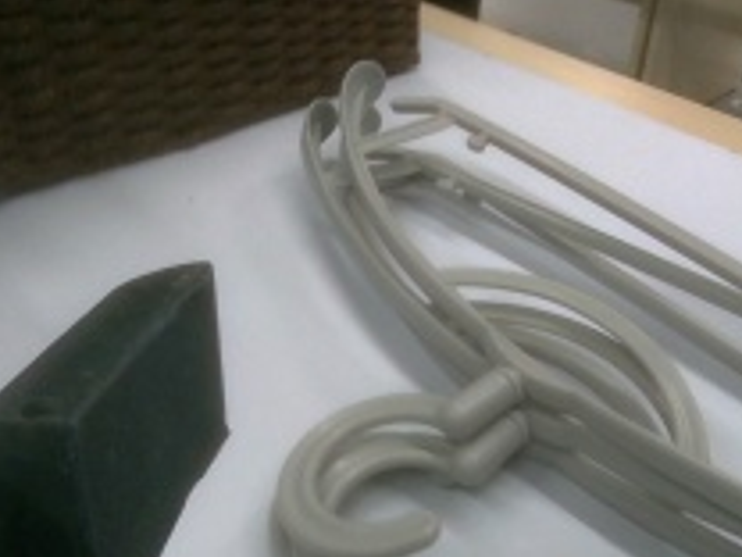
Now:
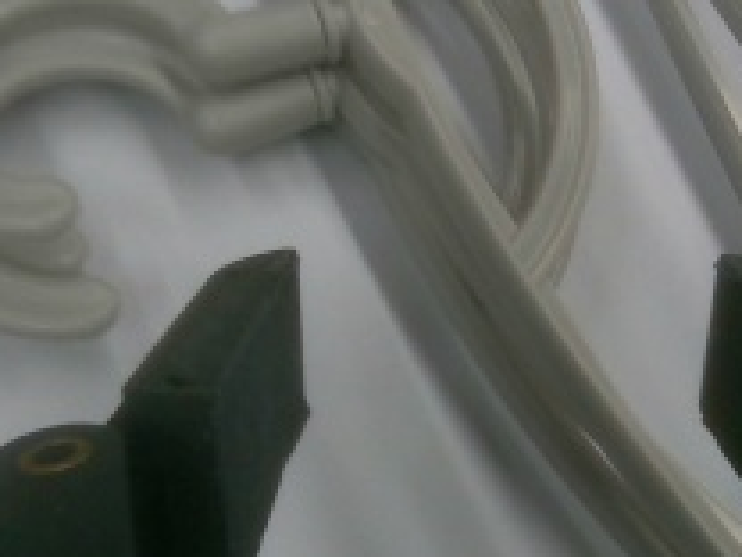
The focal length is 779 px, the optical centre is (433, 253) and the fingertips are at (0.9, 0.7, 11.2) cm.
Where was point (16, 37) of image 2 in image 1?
[336, 458]
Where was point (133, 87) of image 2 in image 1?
[405, 467]
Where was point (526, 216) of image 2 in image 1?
[673, 430]
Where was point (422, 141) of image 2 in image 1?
[593, 417]
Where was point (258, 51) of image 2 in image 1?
[482, 407]
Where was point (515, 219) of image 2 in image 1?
[668, 433]
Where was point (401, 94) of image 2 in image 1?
[568, 398]
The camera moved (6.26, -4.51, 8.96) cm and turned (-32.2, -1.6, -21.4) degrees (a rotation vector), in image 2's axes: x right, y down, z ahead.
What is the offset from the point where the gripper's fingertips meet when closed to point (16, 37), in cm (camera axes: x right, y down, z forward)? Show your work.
Same point in image 1: (336, 458)
Lens distortion: small
With the camera's turn undone = (336, 458) rotated by (32.2, 1.6, 21.4) degrees = (371, -29)
Disparity in x = 371 - 16 = 355 px
Pixels from centre = 371 - 433 = -62 px
Depth = (focal length × move right - pixels from centre × move ahead) / disparity = (779 × 6.26 - (-62) × 8.96) / 355 = (4876.54 - (-555.52)) / 355 = 5432.06 / 355 = 15.3 cm
Right of the camera = (x - centre x) × depth / focal length = (16 - 433) × 15.3 / 779 = -8.2 cm
Down from the camera = (y - centre y) × depth / focal length = (37 - 253) × 15.3 / 779 = -4.2 cm
From the fingertips = (right, down, depth) - fingertips = (-8.2, -4.2, 15.3) - (0.9, 0.7, 11.2) = (-9.1, -4.9, 4.1) cm
Is that point where the fingertips would close? no
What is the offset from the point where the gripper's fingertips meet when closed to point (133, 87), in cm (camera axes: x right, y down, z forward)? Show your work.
Same point in image 1: (405, 467)
Lens distortion: small
With the camera's turn undone = (405, 467) rotated by (32.2, 1.6, 21.4) degrees = (433, 6)
Disparity in x = 433 - 133 = 300 px
Pixels from centre = 433 - 433 = 0 px
Depth = (focal length × move right - pixels from centre × move ahead) / disparity = (779 × 6.26 - 0 × 8.96) / 300 = (4876.54 - 0) / 300 = 4876.54 / 300 = 16.3 cm
Right of the camera = (x - centre x) × depth / focal length = (133 - 433) × 16.3 / 779 = -6.3 cm
Down from the camera = (y - centre y) × depth / focal length = (87 - 253) × 16.3 / 779 = -3.5 cm
From the fingertips = (right, down, depth) - fingertips = (-6.3, -3.5, 16.3) - (0.9, 0.7, 11.2) = (-7.2, -4.2, 5.1) cm
Is that point where the fingertips would close? no
